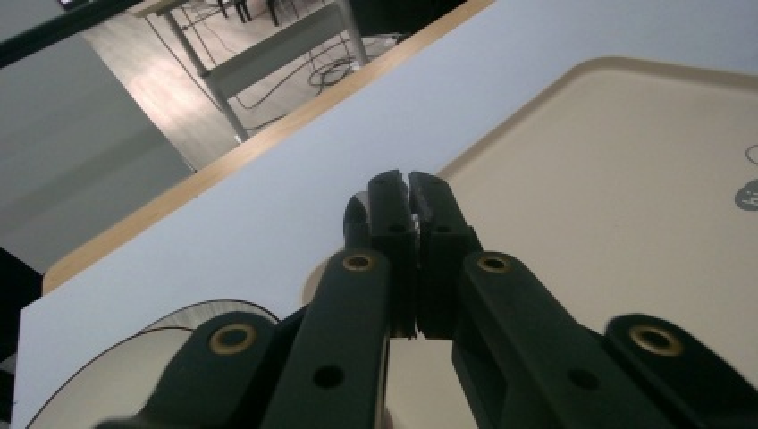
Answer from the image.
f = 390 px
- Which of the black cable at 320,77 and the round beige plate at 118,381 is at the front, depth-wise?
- the round beige plate
